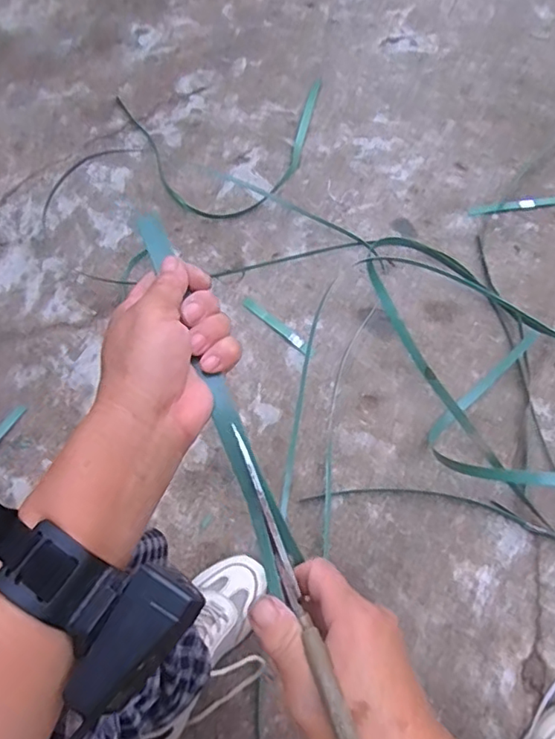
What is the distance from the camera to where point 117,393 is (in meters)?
0.290

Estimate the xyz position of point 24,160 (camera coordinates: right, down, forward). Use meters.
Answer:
(-0.493, -0.409, 1.101)

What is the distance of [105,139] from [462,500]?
3.054ft

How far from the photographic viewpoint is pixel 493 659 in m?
0.710

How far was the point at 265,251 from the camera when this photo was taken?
99.2 centimetres

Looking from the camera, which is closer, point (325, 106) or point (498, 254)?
point (498, 254)

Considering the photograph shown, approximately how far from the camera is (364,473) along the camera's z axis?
2.665 ft

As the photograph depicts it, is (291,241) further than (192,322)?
Yes

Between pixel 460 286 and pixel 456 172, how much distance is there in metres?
0.255

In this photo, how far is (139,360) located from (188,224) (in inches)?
30.40

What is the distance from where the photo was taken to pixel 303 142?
1.086m

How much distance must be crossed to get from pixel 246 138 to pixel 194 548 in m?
0.779

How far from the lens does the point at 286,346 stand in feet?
2.962

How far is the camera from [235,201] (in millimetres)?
1037

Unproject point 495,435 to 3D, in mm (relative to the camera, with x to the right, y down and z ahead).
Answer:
(326, 98, 841)

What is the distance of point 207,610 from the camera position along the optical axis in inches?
26.18

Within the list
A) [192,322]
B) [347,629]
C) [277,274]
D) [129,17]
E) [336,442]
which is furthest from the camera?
[129,17]

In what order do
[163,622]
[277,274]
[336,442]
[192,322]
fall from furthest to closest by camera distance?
[277,274], [336,442], [192,322], [163,622]

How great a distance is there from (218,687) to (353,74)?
113.8 cm

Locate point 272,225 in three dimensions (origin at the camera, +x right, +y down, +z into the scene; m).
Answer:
(-0.009, -0.258, 1.010)

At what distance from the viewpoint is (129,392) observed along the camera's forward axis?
291mm

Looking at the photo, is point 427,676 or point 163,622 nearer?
point 163,622

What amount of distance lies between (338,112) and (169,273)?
3.009ft
